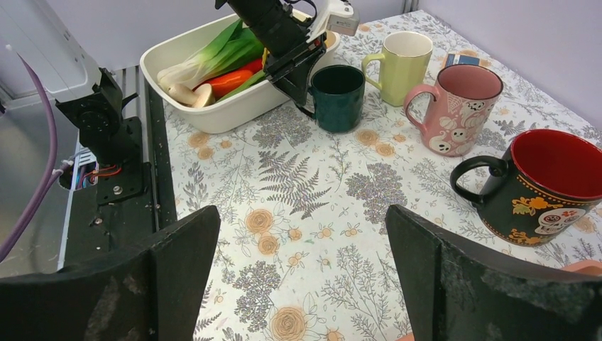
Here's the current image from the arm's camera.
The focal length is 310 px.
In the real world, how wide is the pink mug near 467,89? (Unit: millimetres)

roughly 111mm

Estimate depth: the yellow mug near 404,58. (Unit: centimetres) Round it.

roughly 49cm

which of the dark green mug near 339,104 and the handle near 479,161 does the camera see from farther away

the dark green mug

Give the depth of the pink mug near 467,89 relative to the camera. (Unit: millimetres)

roughly 467mm

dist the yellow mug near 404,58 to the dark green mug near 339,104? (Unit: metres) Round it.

roughly 0.13m

